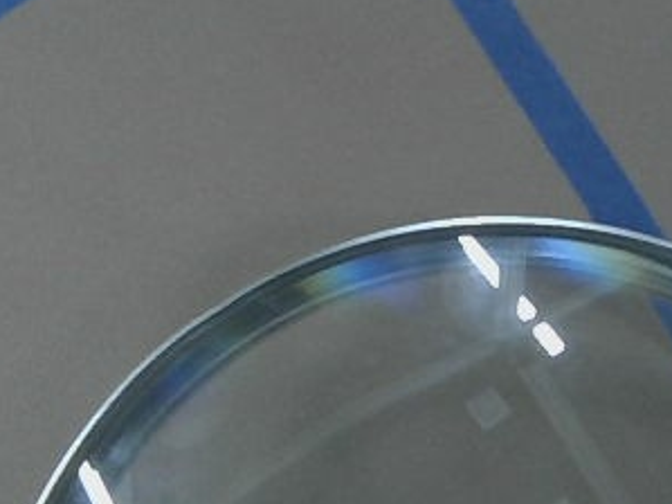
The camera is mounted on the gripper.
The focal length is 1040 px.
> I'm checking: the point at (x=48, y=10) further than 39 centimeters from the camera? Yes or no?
no
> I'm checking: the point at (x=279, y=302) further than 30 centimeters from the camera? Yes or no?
no
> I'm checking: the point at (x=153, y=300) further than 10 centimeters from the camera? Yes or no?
yes
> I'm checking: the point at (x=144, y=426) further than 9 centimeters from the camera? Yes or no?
yes
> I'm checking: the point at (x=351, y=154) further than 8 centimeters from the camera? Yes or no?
yes
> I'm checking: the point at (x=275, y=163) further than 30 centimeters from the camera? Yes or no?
no
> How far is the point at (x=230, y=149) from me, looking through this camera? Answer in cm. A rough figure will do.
The distance from the camera to the point at (x=230, y=149) is 21 centimeters.
